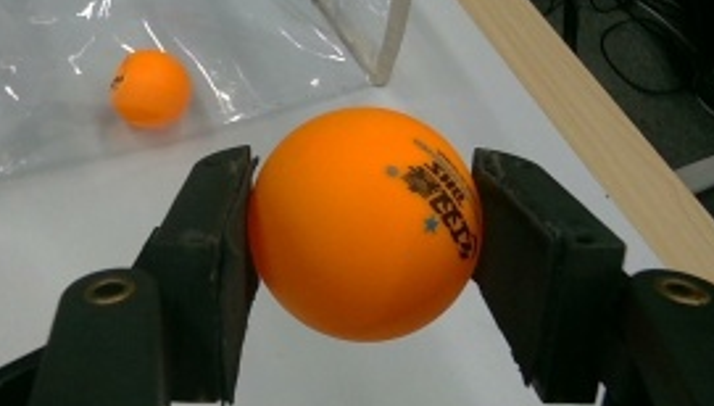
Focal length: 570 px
Is point <133, 346> or point <338, 270> the nearer one?
That would be point <133, 346>.
If I drew a straight line from the orange ping-pong ball at <364, 228> to point <396, 69>, how long would it be? Answer in m.
They're about 0.299 meters apart.
Need the closer of the orange ping-pong ball at <364, 228> and point <396, 69> to the camera.
The nearer one is the orange ping-pong ball at <364, 228>.
If you measured from the camera, would point <25, 17> or point <554, 330> be closer?
Pretty sure it's point <554, 330>.
Is point <82, 138> nearer than 0.6 meters to the camera or not? (Y/N)
Y
What is the Euclidean distance between point <133, 346> and point <338, 270>? Answer in m.
Straight line: 0.032 meters.
